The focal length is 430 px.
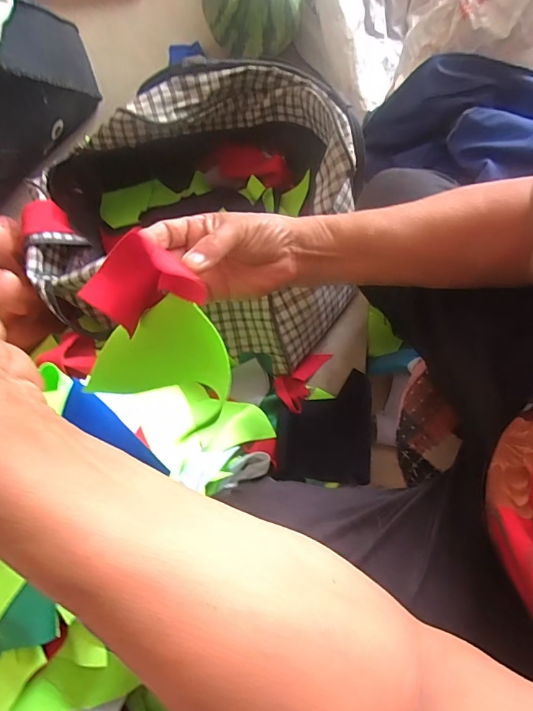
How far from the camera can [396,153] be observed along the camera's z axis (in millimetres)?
692

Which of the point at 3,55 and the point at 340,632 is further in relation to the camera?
the point at 3,55

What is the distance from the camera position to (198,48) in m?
0.829

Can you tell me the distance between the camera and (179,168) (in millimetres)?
904

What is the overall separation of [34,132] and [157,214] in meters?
0.206

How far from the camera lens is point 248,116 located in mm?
641

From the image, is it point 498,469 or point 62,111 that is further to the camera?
point 62,111

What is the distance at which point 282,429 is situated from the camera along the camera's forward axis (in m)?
0.630

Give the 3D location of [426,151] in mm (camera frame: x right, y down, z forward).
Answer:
(246, -314, 659)

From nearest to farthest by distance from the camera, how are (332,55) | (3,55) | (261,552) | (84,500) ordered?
1. (84,500)
2. (261,552)
3. (3,55)
4. (332,55)

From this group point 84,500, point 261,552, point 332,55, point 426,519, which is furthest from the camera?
point 332,55

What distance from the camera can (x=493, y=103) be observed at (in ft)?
1.945

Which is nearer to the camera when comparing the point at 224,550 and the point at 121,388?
the point at 224,550

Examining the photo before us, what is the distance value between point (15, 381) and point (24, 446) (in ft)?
0.093

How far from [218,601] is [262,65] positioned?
648mm

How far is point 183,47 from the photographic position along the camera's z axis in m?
0.830

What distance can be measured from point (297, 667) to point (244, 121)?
683 millimetres

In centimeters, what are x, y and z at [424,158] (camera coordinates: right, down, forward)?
(24.2, -30.1, 65.5)

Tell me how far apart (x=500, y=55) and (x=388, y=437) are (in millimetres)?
607

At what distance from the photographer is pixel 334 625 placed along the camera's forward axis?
16.0 cm

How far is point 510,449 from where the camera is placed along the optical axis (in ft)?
1.055

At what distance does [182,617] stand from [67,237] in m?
0.578

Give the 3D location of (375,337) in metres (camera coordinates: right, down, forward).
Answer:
(0.190, -0.031, 0.748)
